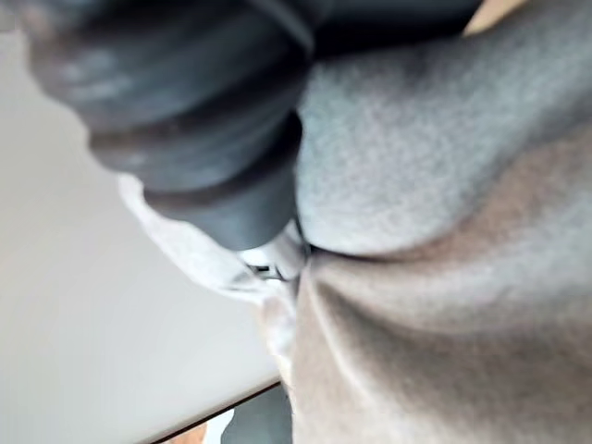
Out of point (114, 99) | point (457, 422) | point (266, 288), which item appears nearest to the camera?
point (114, 99)

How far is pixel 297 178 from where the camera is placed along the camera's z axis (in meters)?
0.076

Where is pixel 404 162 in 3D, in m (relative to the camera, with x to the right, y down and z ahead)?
(0.032, -0.020, 0.078)

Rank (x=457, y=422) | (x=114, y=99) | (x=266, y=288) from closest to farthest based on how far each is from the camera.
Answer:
(x=114, y=99) → (x=457, y=422) → (x=266, y=288)

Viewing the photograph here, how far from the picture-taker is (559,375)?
0.250 feet

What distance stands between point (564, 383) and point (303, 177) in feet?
0.301

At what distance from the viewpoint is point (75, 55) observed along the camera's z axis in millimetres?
49

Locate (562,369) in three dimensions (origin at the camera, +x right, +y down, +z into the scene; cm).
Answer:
(7.7, 3.8, 7.6)

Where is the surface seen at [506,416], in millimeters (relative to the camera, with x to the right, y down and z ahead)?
(61, 51, 76)

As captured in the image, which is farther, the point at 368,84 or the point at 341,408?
the point at 341,408

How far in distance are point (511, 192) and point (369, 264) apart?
1.74 inches

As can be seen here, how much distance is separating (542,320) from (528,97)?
0.203ft

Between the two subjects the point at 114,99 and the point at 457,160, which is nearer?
the point at 114,99

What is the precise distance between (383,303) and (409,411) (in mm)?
30

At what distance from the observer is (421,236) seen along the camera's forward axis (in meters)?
0.079

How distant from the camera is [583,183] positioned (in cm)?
7.1

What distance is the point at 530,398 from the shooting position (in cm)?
7.6

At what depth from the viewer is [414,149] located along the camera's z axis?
0.252 feet

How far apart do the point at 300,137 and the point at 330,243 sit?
0.034 m

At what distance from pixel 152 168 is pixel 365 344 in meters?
0.075

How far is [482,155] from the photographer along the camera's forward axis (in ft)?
0.257

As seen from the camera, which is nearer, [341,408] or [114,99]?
[114,99]

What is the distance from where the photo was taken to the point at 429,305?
0.259 feet
